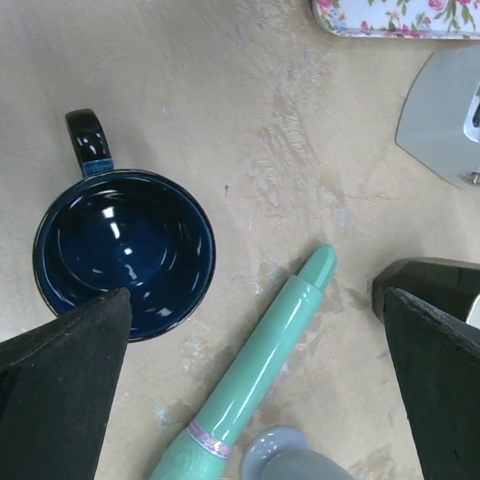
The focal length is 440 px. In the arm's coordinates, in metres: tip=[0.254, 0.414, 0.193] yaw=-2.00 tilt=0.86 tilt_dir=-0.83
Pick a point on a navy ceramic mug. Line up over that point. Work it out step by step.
Navy ceramic mug: pixel (125, 250)
Going straight down, the gripper lands at: (163, 279)
Offset right in the picture ≈ -0.020 m
Offset up in the picture ≈ 0.017 m
Picture right, in the arm's axes = (cos(yaw), sin(yaw)) = (cos(-2.00), sin(-2.00)) = (-0.416, -0.909)
Picture up, in the arm's axes = (-sin(yaw), cos(yaw)) = (0.909, -0.416)
Move = offset right × picture right + offset up × picture up = -0.020 × (-0.416, -0.909) + 0.017 × (0.909, -0.416) = (0.024, 0.011) m
Target = tip + move = (0.254, 0.414) + (0.024, 0.011) = (0.278, 0.425) m
Length of the move = √(0.024² + 0.011²) = 0.026 m
Lined up before moving (within 0.02 m)? 0.026 ≥ 0.02, so no
